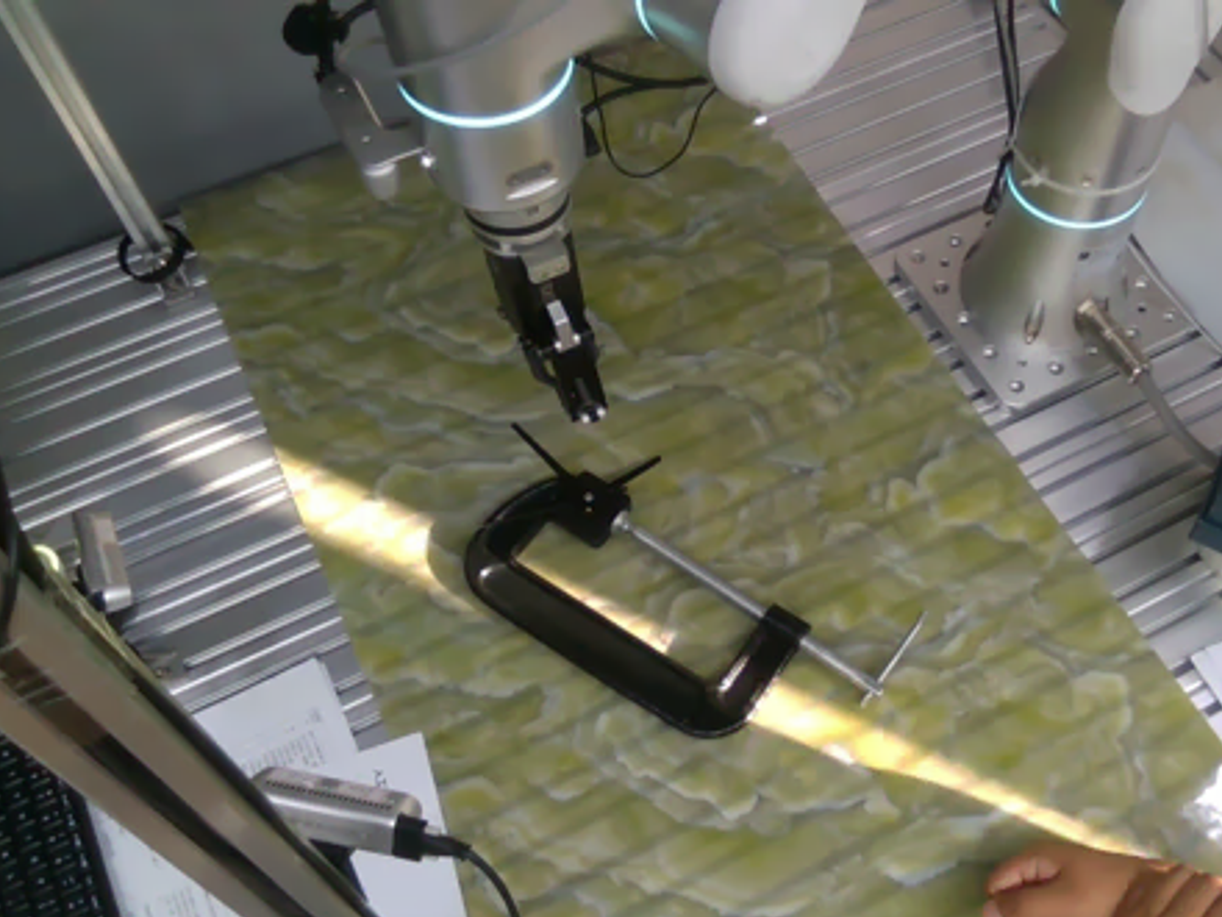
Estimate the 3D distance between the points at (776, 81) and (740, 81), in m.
0.021
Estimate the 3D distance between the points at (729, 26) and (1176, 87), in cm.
50.0
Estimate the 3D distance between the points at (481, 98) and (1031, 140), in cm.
53.9
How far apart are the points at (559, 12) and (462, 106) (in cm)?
7.6
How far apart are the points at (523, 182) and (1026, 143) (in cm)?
50.1
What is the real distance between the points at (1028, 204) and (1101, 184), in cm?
7.2
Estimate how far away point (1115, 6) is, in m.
0.919
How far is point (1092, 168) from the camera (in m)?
1.058
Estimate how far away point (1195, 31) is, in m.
0.950
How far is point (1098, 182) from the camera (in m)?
1.071
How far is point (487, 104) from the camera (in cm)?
70.7
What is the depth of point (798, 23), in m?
0.659
